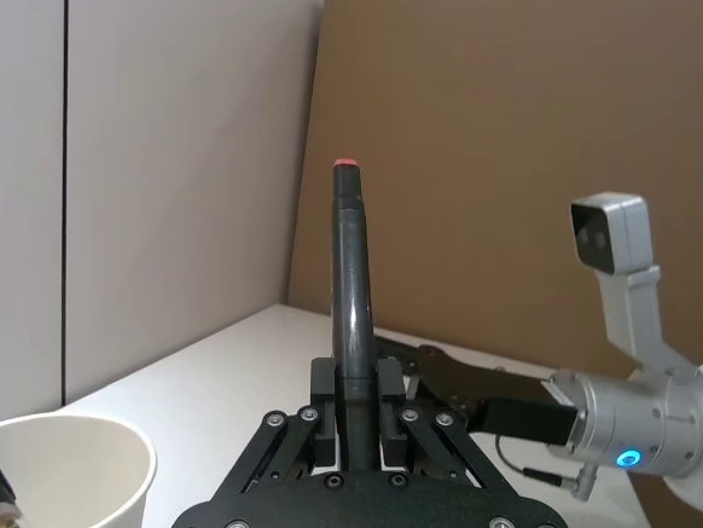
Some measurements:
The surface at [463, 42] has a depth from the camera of 689 millimetres.
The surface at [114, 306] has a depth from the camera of 477 millimetres.
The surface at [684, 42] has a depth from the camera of 608 millimetres.
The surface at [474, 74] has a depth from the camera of 692 millimetres.
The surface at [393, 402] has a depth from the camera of 157 millimetres.
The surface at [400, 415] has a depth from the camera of 151 millimetres.
